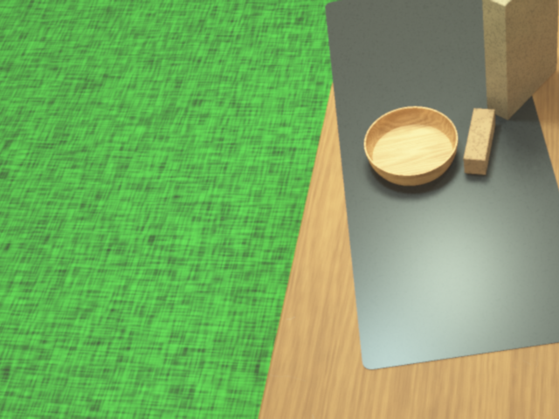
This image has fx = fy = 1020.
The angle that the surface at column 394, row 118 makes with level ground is 79 deg.
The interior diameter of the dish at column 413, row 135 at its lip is 3.9 inches.
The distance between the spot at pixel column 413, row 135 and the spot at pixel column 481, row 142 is 3.4 inches.
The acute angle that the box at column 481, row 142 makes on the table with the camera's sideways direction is 75 deg.
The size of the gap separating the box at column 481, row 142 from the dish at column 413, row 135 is 0.4 inches.
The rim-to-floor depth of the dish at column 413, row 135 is 0.9 inches.
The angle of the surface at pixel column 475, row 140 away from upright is 90 deg.
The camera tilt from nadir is 41 deg.
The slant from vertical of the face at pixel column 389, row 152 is 90 deg.
